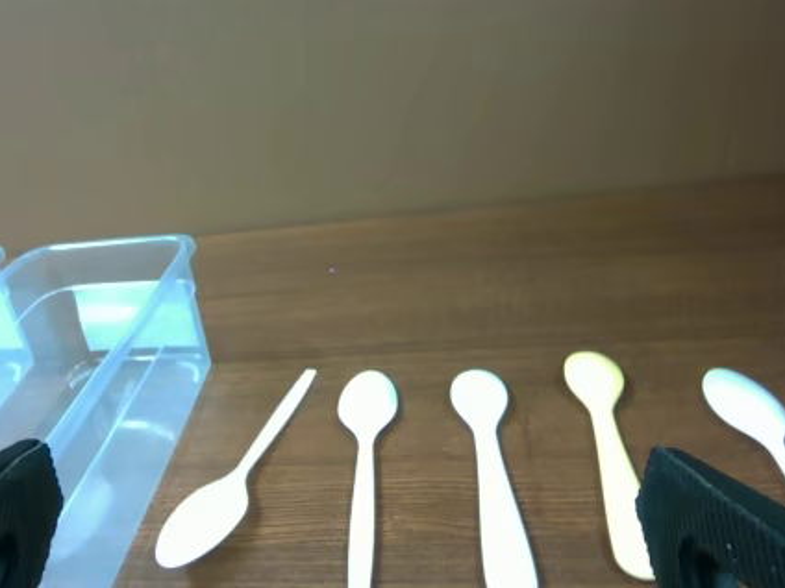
<question>By how much, and which way, is the white spoon @ (478, 394) off to the side of the gripper in inches?</question>
<answer>Just about 3.1 inches right.</answer>
<question>In which lateral direction, left or right, does the yellowish spoon @ (595, 376) sit relative to the gripper?</question>
<answer>Should be right.</answer>
<question>side-to-side offset of the container @ (63, 359) from fingertips
(in inches)</question>
<answer>8.7 inches left, more or less.</answer>
<question>Quick check: fingertips to the container @ (63, 359), along the approach axis, how far in inches?</question>
<answer>Approx. 12.2 inches.</answer>
<question>From where this photo was taken, how far away is the yellowish spoon @ (595, 376) in inches?</question>
<answer>I'd estimate 14.4 inches.</answer>
